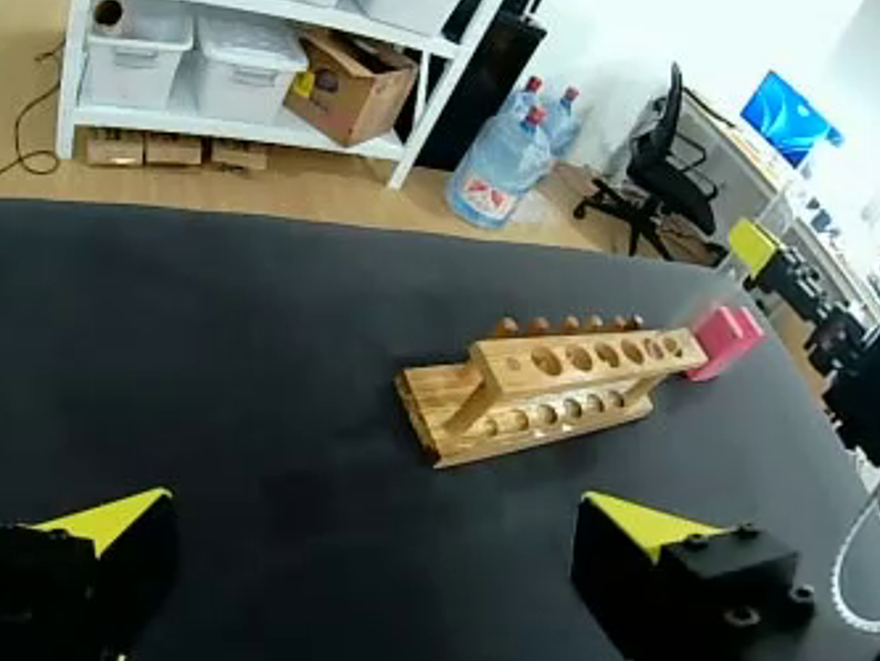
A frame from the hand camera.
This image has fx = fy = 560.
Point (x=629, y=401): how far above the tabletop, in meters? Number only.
0.017
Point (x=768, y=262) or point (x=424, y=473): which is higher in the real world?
point (x=768, y=262)
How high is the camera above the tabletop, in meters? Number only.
0.273
